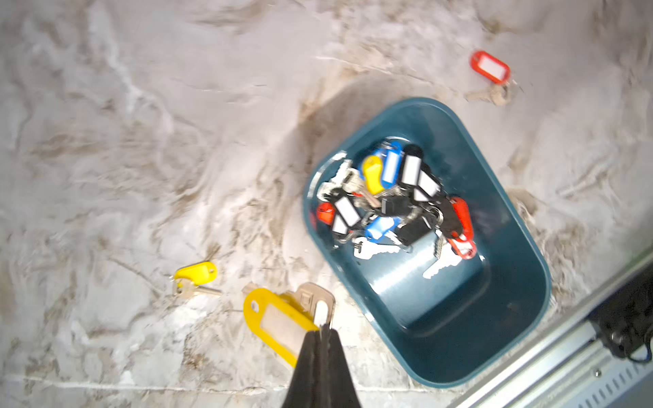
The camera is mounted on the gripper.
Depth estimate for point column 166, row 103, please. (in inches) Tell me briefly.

Around 9.9 in.

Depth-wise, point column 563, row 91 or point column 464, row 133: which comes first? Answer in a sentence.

It's point column 464, row 133.

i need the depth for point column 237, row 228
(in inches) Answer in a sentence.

The depth is 10.4 in.

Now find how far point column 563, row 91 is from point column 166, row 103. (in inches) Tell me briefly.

~18.0 in

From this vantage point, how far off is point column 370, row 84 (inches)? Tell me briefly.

Approximately 10.2 in.

